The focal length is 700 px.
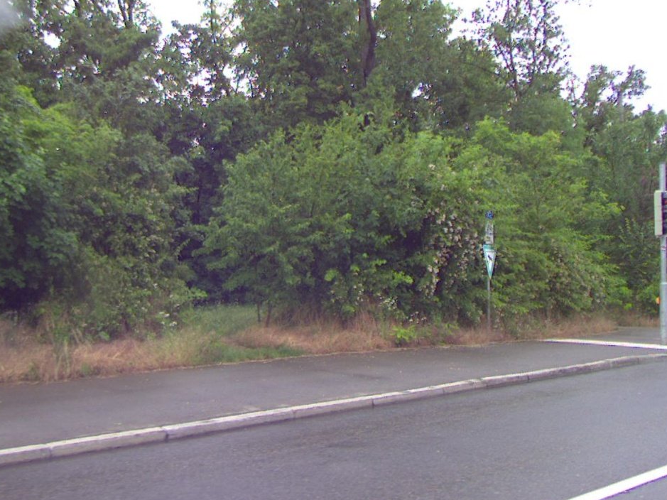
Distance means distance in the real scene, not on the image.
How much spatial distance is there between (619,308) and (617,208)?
2.96m

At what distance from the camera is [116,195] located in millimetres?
12598

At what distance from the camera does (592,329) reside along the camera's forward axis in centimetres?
1880

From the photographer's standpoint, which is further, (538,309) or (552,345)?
(538,309)

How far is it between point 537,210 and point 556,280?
69.4 inches

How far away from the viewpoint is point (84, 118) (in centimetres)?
1097

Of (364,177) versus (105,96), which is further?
(364,177)

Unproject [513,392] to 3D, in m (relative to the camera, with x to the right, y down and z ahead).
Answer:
(2.17, 1.70, 9.22)

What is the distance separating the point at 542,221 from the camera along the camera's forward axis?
19.4m

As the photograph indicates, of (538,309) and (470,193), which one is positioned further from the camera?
(538,309)

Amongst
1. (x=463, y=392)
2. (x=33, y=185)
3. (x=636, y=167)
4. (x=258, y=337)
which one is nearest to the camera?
(x=463, y=392)

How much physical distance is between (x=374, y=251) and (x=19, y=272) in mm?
7401

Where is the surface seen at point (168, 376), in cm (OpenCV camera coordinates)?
(-277, 206, 1150)

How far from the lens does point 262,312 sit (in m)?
14.9

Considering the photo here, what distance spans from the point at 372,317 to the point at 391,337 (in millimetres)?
638

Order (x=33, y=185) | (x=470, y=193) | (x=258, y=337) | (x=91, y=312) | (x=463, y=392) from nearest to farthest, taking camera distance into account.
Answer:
(x=463, y=392)
(x=33, y=185)
(x=91, y=312)
(x=258, y=337)
(x=470, y=193)

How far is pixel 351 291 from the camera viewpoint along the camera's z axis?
49.1 ft

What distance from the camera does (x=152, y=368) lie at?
1116 cm

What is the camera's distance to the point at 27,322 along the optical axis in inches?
458

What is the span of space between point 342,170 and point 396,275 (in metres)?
2.55

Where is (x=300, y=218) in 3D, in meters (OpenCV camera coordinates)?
(-0.66, -0.58, 13.67)

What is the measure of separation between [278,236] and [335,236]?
1235 mm

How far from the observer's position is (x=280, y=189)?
14.5 metres
